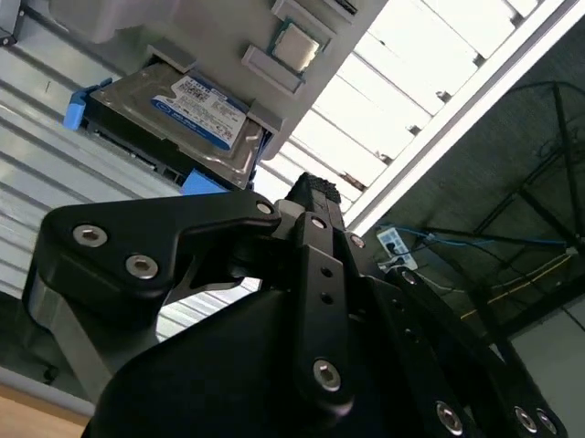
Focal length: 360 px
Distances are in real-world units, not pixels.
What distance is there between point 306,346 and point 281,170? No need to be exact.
330 mm.
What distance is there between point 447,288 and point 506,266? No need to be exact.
246 mm.
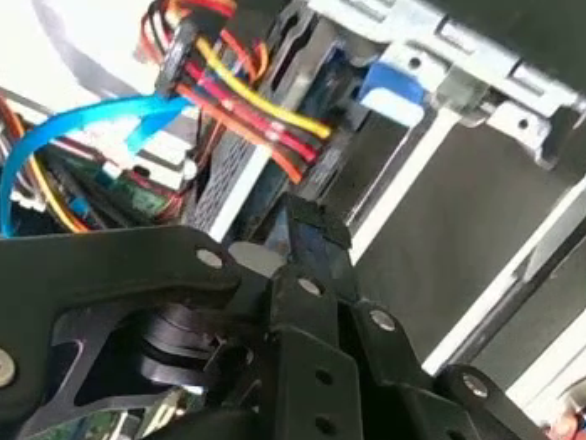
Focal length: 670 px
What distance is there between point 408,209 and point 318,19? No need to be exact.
132 mm.
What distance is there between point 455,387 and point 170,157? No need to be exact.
256 mm.
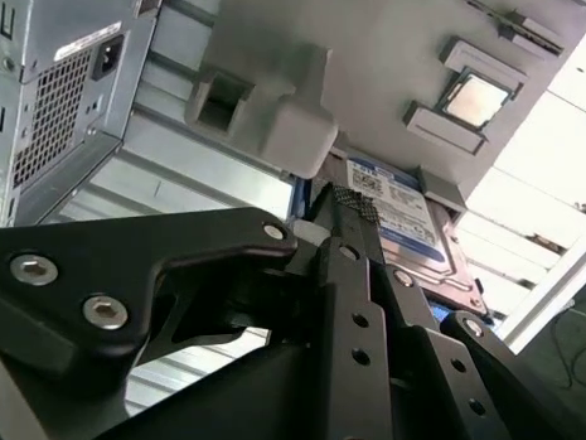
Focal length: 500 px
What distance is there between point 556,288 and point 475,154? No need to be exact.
163 mm.
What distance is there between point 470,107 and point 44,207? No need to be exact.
272 mm.
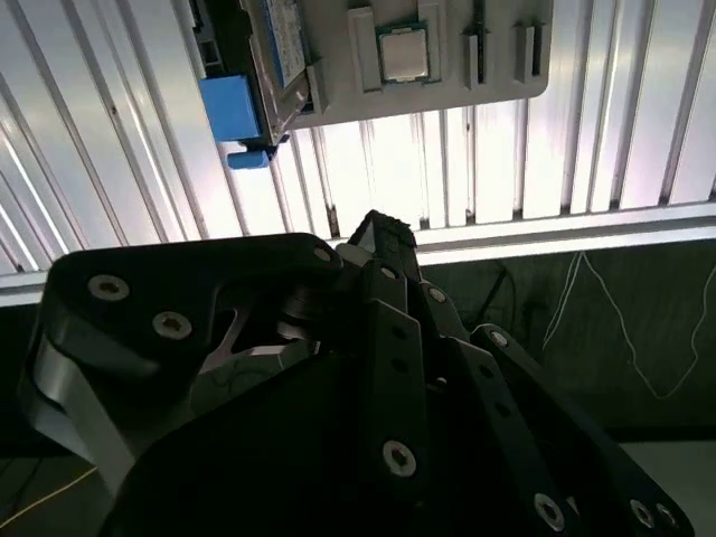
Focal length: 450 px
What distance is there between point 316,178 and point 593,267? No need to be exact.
1255 mm.
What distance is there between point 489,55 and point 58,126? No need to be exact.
341 mm.
